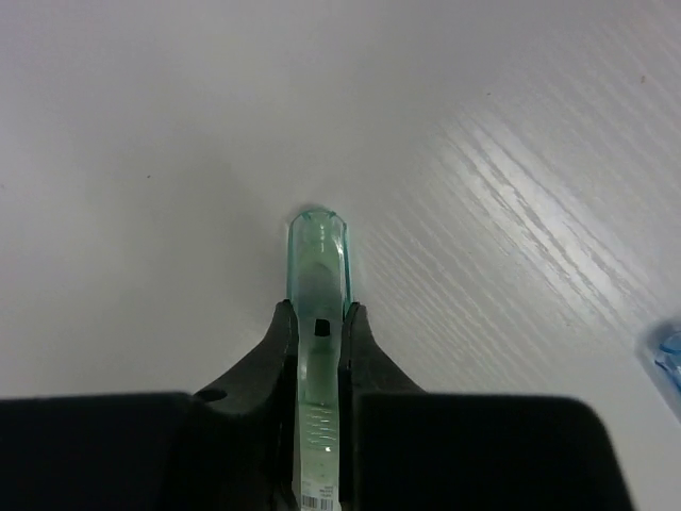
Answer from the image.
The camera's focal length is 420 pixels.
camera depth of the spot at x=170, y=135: 14 centimeters.
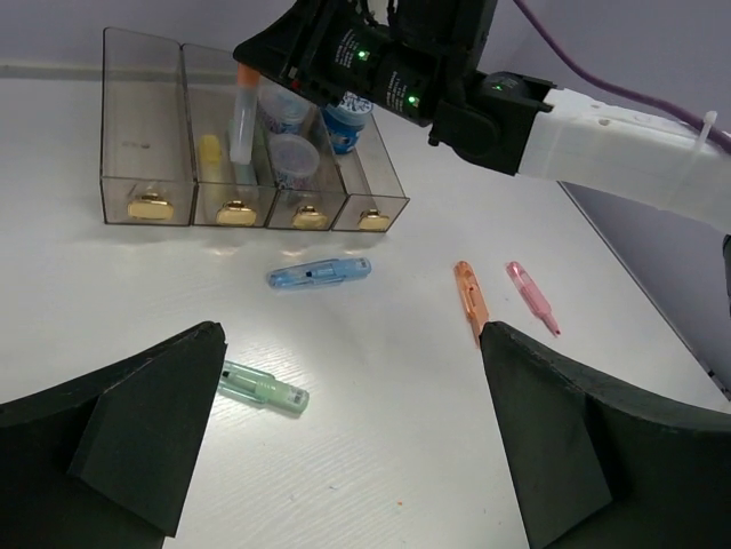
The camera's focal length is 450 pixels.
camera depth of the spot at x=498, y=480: 45 centimeters.
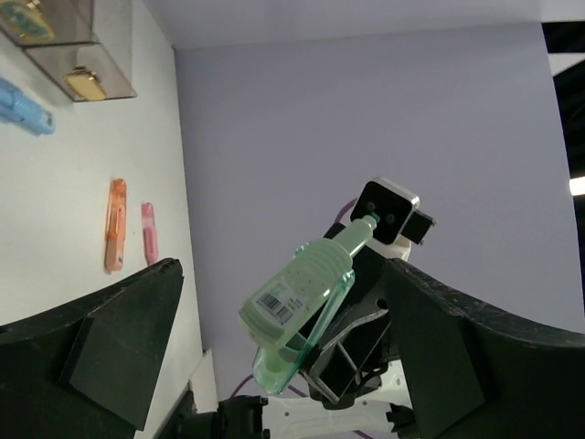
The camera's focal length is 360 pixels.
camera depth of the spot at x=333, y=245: 15 centimeters.
